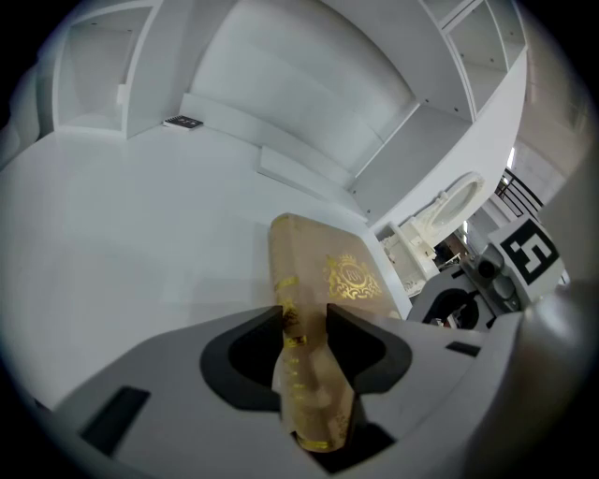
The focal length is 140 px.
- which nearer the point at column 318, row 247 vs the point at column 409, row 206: the point at column 318, row 247
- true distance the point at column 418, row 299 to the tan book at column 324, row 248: 122 millimetres
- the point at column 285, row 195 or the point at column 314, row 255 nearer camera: the point at column 314, row 255
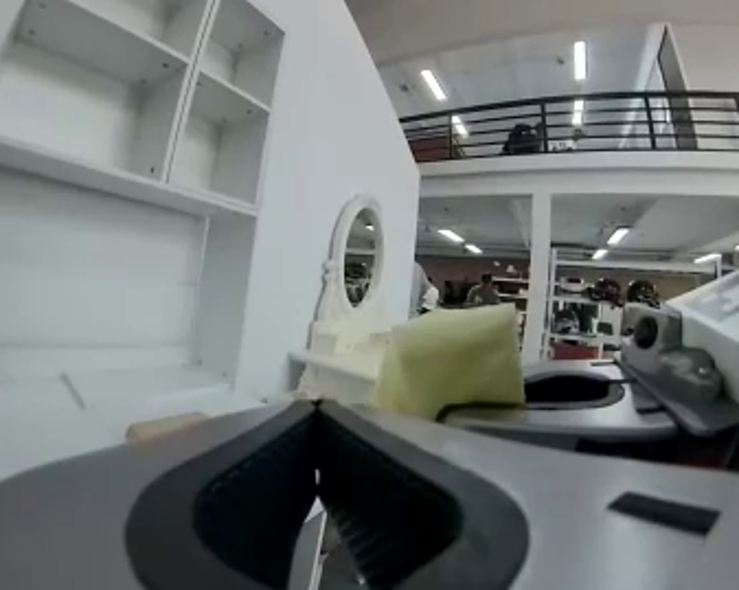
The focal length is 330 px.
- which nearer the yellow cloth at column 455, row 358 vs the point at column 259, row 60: the yellow cloth at column 455, row 358
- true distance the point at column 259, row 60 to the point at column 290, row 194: 580 millimetres
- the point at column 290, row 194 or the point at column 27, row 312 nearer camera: the point at column 27, row 312
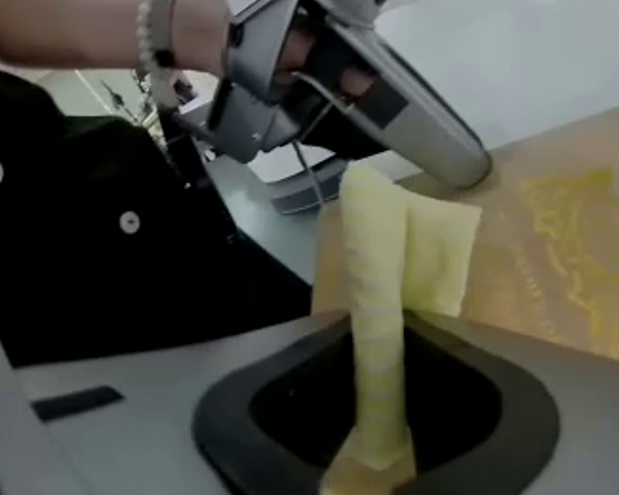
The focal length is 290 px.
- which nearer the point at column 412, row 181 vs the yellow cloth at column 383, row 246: the yellow cloth at column 383, row 246
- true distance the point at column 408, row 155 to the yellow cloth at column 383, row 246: 58 millimetres
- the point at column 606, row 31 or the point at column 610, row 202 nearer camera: the point at column 610, row 202
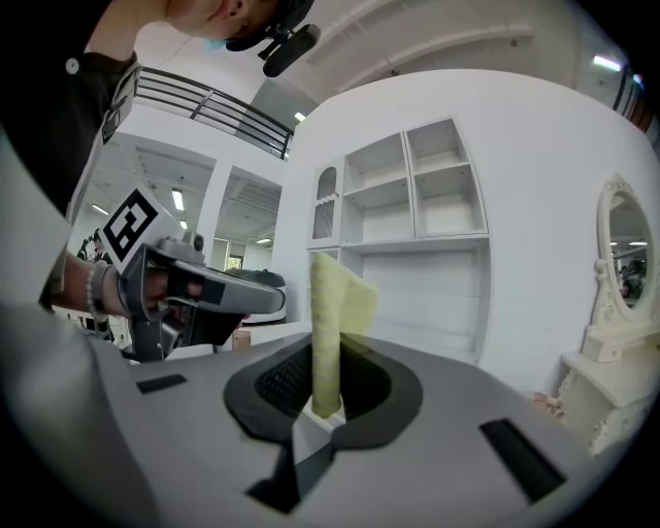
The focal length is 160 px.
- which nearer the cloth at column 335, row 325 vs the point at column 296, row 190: the cloth at column 335, row 325
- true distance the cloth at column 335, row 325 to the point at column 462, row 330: 902 millimetres
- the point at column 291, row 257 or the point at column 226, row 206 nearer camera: the point at column 291, row 257
